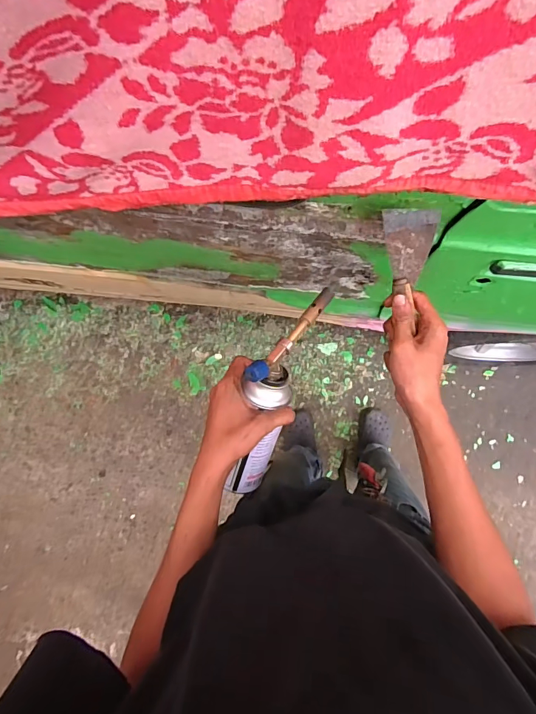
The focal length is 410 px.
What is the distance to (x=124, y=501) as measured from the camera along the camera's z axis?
4.688 ft

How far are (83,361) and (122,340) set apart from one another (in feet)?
0.504

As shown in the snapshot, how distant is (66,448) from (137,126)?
1.308 metres

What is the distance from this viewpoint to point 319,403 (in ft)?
4.553

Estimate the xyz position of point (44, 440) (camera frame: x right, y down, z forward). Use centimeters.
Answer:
(-75.3, 28.8, 144.2)

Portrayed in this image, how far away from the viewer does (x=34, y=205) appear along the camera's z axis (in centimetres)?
53.0

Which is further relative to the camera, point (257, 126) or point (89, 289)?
point (89, 289)

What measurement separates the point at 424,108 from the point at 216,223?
0.283 metres

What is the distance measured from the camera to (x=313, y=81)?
1.014 feet

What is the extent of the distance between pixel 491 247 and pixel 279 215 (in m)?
0.261

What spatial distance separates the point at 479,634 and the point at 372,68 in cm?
39.5

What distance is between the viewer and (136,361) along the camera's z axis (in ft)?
4.740

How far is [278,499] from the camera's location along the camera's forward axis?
1.512 ft

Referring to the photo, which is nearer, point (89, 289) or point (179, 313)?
point (89, 289)

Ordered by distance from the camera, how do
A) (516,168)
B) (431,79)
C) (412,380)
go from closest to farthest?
1. (431,79)
2. (516,168)
3. (412,380)

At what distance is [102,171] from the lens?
456mm

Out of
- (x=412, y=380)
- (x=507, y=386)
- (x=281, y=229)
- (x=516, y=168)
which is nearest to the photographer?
(x=516, y=168)

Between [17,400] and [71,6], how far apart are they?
145.8 centimetres

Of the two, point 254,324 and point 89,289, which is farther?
point 254,324

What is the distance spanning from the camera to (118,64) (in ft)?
1.076

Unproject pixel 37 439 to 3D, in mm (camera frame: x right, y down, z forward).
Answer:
(-795, 290, 1478)

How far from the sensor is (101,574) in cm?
140.8

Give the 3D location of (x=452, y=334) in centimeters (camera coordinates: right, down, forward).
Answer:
(46.9, -5.6, 102.5)
